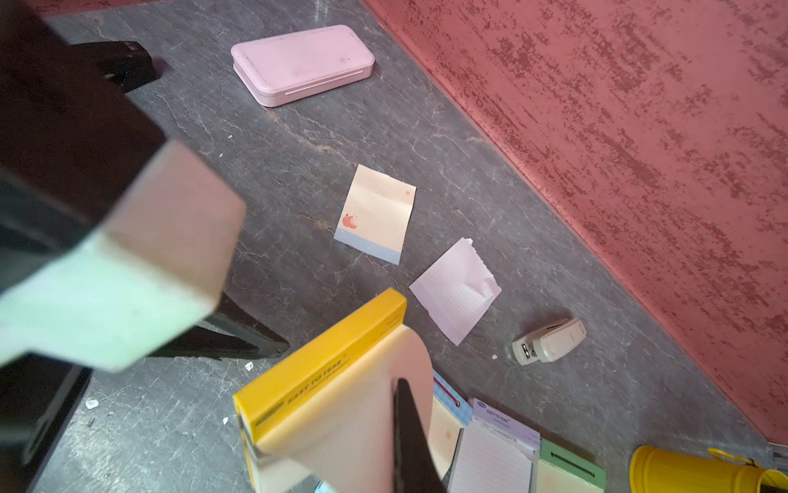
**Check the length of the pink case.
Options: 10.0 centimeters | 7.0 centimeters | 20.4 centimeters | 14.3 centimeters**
20.4 centimeters

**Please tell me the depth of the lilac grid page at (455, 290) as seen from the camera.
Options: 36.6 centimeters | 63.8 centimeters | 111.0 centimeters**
36.6 centimeters

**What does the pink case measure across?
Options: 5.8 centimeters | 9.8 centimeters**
9.8 centimeters

